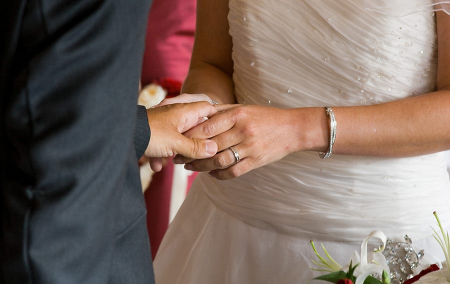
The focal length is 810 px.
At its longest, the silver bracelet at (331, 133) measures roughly 6 cm.
